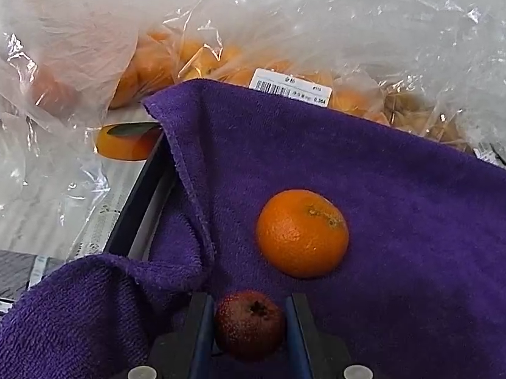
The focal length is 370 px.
(1) If the image were flipped top to bottom before planning, on which side, left or right, would the purple towel near column 438, row 298 appear?
Solution: right
(2) In a right-to-left scan of the image, is the purple towel near column 438, row 298 met after or before the midpoint?
Solution: before
